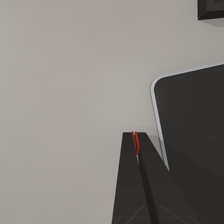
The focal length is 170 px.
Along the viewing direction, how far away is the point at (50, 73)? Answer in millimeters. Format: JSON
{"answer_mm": 127}

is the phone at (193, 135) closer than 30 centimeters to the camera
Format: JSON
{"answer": true}

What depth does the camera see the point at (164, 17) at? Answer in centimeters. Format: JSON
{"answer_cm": 11.9}

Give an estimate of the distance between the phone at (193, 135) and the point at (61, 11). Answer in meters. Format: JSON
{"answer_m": 0.132}

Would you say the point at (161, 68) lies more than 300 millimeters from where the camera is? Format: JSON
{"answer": false}

